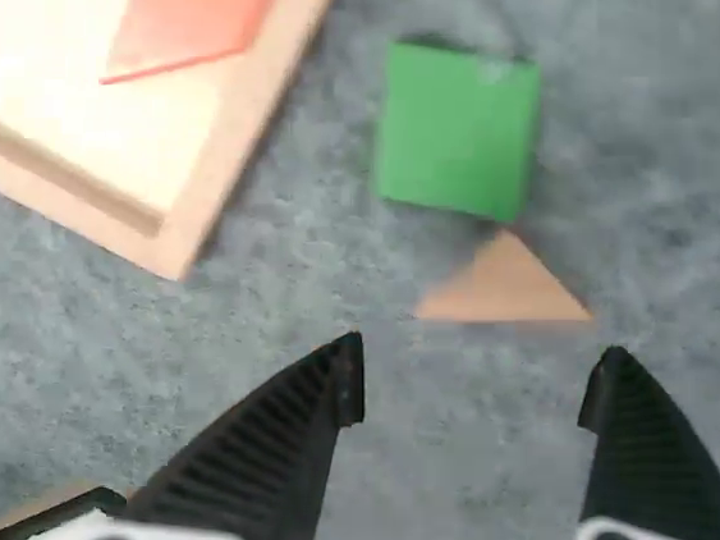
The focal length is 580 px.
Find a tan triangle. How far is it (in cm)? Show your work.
Location: (505, 287)
Edge pixels: (503, 229), (503, 321)
Span in pixels = 321 - 229 = 92 px
Physical span ≈ 2.6 cm
Distance from the camera = focal length * physical span / span in pixels = 580 * 2.6 / 92 = 16.4 cm
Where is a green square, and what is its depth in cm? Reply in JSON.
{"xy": [458, 128], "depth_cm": 13.6}
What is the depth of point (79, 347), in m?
0.174
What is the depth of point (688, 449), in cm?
9.2
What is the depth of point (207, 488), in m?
0.084
